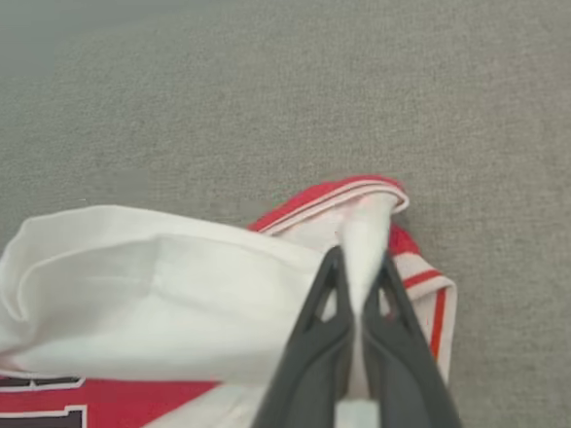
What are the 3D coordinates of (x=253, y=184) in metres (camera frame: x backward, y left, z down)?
(-0.232, 0.015, -0.014)

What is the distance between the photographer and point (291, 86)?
26.5 cm

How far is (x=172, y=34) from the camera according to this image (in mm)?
350

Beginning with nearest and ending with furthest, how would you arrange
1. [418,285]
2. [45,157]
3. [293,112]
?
1. [418,285]
2. [293,112]
3. [45,157]

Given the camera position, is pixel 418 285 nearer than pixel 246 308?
No

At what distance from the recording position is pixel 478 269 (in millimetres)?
170

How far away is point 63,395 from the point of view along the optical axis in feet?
0.67

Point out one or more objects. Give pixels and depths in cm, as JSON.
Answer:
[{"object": "sleeve cloth", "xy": [131, 299], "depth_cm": 14.6}]

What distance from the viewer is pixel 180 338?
13.7 cm

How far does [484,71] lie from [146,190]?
0.18 metres

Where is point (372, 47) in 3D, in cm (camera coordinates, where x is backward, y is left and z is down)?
(-26.1, -4.8, -9.2)

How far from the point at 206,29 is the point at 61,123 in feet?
0.36

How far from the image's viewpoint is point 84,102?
330 millimetres

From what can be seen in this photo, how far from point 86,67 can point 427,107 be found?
0.837ft

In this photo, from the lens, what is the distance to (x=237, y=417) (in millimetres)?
158

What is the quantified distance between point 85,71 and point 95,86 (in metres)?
0.03

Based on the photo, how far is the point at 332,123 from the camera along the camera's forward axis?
23.7 centimetres

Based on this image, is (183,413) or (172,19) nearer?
(183,413)
